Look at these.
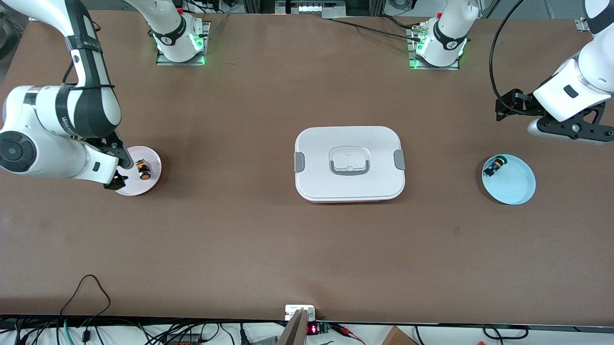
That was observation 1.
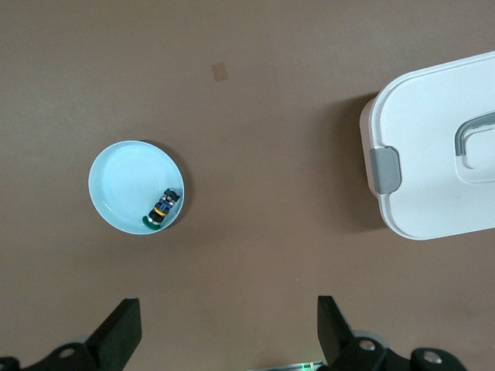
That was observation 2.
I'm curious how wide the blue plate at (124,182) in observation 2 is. 0.185m.
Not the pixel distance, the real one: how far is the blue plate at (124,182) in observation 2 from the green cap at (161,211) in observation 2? 0.103m.
